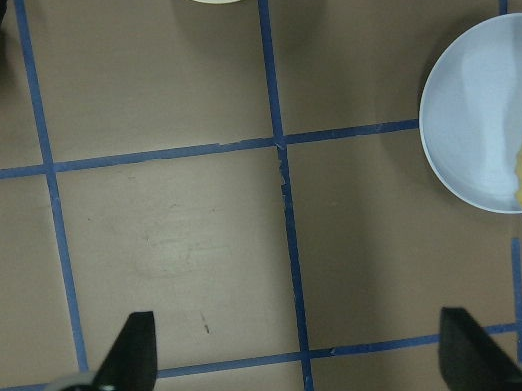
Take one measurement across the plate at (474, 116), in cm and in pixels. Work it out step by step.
Real size ≈ 18.7 cm
Opposite edges: (458, 195), (518, 13)
Size in the image = sqrt((518 - 458)^2 + (195 - 13)^2) = 192 px
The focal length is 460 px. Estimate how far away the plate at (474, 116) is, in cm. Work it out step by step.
Depth = focal length * real size / size in the image = 460 * 18.7 / 192 = 44.8 cm
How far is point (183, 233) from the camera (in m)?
0.49
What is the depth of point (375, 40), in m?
0.47
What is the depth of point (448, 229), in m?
0.50
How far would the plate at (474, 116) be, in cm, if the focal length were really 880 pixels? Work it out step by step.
Depth = focal length * real size / size in the image = 880 * 18.7 / 192 = 85.7 cm
